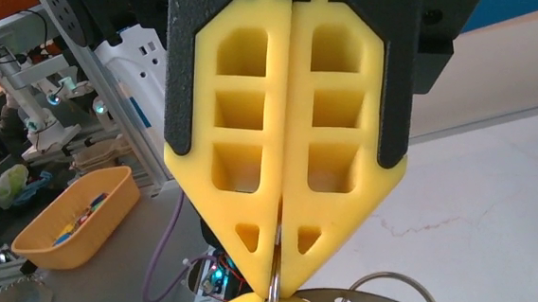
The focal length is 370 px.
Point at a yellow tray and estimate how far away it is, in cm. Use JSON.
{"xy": [33, 243], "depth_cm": 69.9}
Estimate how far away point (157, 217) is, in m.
0.71
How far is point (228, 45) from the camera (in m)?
0.08
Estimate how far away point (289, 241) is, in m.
0.07
